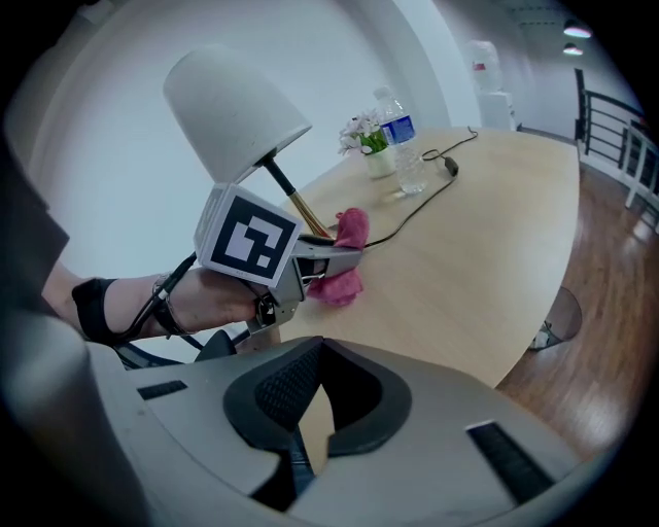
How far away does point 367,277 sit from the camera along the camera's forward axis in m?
0.24

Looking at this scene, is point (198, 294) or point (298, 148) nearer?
point (198, 294)

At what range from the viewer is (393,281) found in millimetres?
214

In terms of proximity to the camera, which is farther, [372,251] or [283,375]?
[372,251]

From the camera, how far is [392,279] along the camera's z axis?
0.710ft

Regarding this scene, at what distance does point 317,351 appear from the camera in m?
0.10

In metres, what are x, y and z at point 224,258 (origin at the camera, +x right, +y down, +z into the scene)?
(-0.073, -0.003, 0.102)

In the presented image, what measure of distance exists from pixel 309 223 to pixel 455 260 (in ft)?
0.77

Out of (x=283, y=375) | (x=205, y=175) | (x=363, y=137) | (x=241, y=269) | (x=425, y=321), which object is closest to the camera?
(x=283, y=375)

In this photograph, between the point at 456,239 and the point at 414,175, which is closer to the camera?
the point at 456,239

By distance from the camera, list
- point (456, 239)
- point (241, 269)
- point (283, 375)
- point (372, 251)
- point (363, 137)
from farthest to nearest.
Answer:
point (363, 137) > point (372, 251) > point (456, 239) > point (241, 269) > point (283, 375)

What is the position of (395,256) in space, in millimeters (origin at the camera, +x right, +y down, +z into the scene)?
(114, -9, 238)

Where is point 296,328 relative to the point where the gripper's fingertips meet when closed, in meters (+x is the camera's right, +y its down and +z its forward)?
(-0.043, 0.059, 0.142)

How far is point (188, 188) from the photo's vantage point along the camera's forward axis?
0.65 m

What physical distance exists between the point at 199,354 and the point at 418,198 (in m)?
1.50

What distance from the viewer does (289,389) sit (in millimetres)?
69

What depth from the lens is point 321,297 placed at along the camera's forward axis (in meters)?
0.22

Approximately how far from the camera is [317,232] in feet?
0.91

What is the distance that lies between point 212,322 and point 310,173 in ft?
3.02

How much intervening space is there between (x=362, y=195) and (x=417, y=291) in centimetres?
34.0

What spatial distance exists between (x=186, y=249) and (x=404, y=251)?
1162mm

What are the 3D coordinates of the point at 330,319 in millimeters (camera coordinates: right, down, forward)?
(7, 87, 229)

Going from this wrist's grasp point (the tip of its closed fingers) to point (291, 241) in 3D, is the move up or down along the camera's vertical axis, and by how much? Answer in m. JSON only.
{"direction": "up", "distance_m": 0.070}

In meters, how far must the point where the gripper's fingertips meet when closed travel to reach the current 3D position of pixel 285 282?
0.06

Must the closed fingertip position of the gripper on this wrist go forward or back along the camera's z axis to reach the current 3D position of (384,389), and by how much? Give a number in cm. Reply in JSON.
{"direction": "back", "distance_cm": 5.5}

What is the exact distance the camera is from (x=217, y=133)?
115 millimetres

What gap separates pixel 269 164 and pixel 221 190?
137 mm
